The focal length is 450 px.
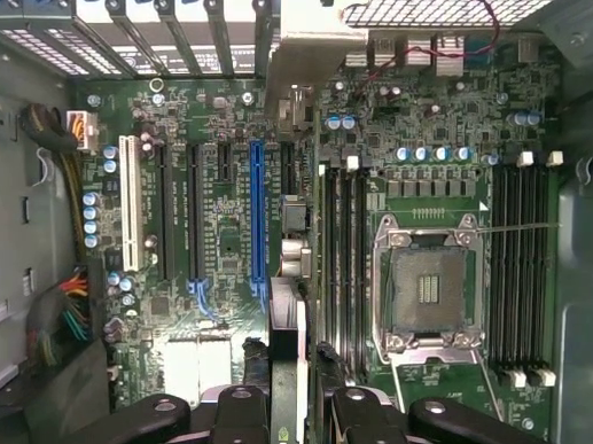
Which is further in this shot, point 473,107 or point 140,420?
point 473,107

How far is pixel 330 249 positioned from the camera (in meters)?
0.305

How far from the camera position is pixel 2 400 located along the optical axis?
0.616ft

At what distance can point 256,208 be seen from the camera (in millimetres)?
299

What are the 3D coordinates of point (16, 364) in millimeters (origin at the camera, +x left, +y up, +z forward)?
(141, -72, 217)

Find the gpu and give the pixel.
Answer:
(287,386)

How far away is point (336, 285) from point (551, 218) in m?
0.155

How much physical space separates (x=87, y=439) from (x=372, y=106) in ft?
0.861

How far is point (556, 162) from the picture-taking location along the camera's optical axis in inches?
11.76

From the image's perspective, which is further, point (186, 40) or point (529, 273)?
point (529, 273)

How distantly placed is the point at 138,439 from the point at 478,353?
27.6cm

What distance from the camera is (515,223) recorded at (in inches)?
12.41

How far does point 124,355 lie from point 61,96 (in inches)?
6.84

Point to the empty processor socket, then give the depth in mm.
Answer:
(426, 289), 314 mm

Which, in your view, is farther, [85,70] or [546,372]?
[546,372]

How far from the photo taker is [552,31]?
254 mm

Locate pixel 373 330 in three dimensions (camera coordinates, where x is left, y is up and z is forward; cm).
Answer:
(-5.2, -7.5, 31.4)

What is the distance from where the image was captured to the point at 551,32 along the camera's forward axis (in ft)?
0.838

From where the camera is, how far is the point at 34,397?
193 mm
